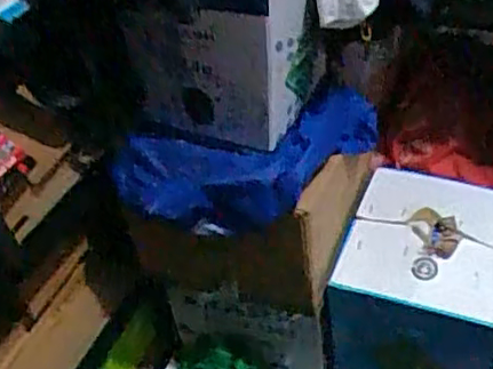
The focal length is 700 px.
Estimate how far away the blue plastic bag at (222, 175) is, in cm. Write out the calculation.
Edge pixels: (119, 197), (377, 138)
True size: about 32.3 cm
Size in the image = sqrt((377 - 119)^2 + (197 - 138)^2) = 265 px
Distance from the camera = focal length * true size / size in the image = 700 * 32.3 / 265 = 85.3 cm
